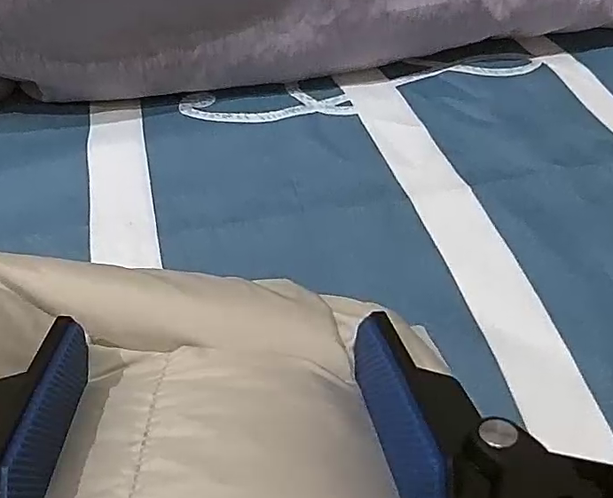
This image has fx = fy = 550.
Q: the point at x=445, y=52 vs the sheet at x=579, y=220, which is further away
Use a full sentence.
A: Of the point at x=445, y=52 and the sheet at x=579, y=220, the camera is farther from the point at x=445, y=52.
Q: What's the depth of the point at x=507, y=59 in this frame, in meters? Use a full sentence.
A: From where the picture was taken, the point at x=507, y=59 is about 0.298 m away.
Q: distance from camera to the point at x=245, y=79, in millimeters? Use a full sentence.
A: Seen from the camera, the point at x=245, y=79 lies at a depth of 267 mm.
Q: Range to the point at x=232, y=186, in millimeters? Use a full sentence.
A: The point at x=232, y=186 has a depth from the camera of 230 mm.
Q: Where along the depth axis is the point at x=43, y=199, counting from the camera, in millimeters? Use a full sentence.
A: The camera is separated from the point at x=43, y=199 by 227 mm.
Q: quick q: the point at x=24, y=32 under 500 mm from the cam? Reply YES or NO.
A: YES
